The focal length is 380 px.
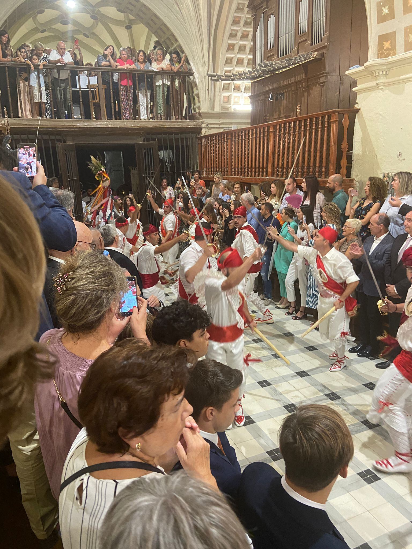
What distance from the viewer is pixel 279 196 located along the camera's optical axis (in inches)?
279

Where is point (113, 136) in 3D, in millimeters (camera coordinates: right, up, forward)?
(-3037, 4541, 12523)

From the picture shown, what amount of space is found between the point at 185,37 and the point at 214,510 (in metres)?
14.9

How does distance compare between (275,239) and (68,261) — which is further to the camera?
(275,239)

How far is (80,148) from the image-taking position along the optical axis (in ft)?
49.5

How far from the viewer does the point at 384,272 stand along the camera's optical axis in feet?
14.6

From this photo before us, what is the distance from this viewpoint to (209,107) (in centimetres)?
1302

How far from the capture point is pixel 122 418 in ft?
3.68

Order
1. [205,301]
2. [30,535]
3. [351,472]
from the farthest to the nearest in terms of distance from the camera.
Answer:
1. [205,301]
2. [351,472]
3. [30,535]

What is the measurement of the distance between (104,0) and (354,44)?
10825 millimetres

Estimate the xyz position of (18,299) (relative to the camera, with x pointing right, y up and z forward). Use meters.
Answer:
(-0.26, -0.03, 0.52)

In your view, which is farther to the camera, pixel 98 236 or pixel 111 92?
pixel 111 92

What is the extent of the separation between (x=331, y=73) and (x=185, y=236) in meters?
5.29

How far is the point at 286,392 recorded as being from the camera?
410 cm

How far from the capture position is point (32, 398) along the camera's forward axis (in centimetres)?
62

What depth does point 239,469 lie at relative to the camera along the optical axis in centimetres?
203

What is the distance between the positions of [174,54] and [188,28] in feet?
2.99

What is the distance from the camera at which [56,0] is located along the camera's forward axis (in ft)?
45.9

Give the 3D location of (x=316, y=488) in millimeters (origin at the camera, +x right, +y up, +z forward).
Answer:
(426, -824, 1466)

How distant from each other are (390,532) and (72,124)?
1239cm

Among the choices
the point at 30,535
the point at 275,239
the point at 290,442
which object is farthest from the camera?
the point at 275,239

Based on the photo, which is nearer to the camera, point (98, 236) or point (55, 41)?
point (98, 236)

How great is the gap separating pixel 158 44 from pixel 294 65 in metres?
6.72
